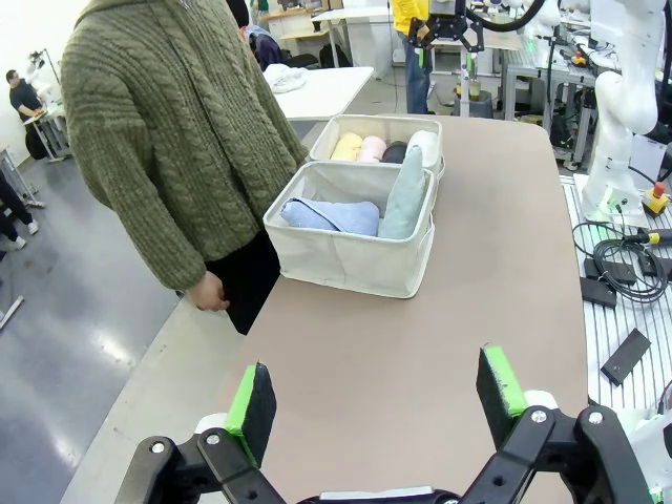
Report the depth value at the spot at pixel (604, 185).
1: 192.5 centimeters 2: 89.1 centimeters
2: 89.1 centimeters
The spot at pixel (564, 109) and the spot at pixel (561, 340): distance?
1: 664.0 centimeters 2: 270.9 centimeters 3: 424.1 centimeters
2: 270.9 centimeters
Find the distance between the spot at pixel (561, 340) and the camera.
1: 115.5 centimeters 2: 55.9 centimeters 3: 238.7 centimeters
2: 55.9 centimeters
